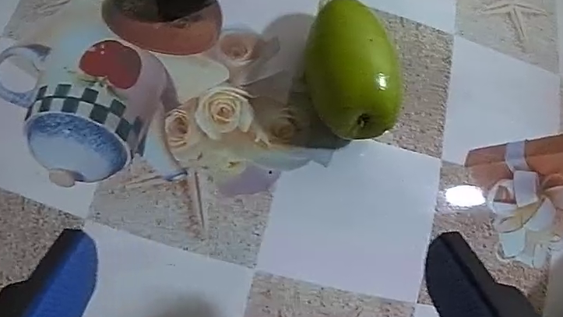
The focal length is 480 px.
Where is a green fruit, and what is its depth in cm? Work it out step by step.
Pixel: (350, 54)
Opposite edges: (304, 74), (397, 61)
Apparent size = √((397 - 304)² + (74 - 61)²) = 94 px
Physical size ≈ 3.5 cm
Depth = focal length · physical size / apparent size = 480 · 3.5 / 94 = 17.9 cm
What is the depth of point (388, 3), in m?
0.215
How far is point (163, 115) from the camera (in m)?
0.187
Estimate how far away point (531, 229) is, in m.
0.186
